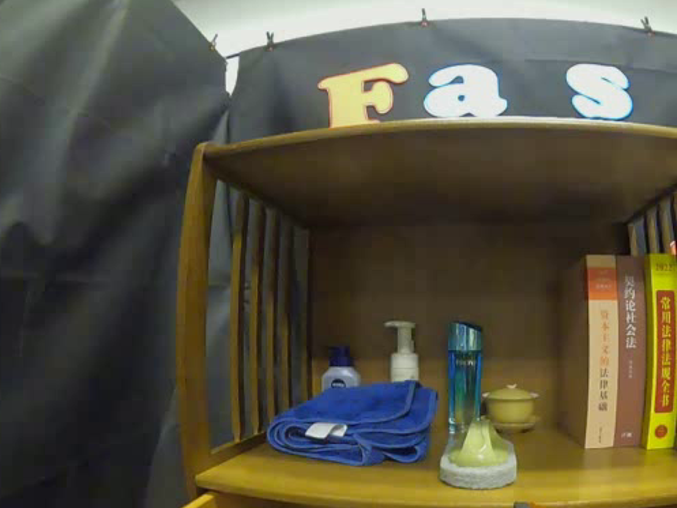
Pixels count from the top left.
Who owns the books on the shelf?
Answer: The photo can't tell.
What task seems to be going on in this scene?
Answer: It looks like items on a wooden shelf are being arranged or picked up.
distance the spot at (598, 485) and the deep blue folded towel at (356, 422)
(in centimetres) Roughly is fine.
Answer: distance from the spot at (598, 485) to the deep blue folded towel at (356, 422) is roughly 29 cm
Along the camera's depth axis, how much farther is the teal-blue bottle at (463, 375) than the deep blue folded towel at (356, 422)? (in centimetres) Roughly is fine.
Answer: The range offset of the teal-blue bottle at (463, 375) beyond the deep blue folded towel at (356, 422) is 15 cm.
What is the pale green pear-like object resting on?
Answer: A grey speckled pad
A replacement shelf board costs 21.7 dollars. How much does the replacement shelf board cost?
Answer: 21.7 dollars
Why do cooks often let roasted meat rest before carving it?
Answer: Resting helps the meat hold on to more of its juices when it is cut.
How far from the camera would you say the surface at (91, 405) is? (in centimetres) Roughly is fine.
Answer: The camera sees the surface at (91, 405) at a depth of 78 cm.
